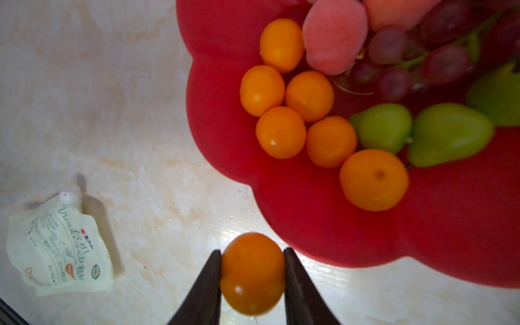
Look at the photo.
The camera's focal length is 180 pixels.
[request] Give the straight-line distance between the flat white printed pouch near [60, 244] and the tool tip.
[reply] 14 in
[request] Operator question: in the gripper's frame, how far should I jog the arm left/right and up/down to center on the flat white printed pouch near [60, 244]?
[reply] left: 11 in and down: 6 in
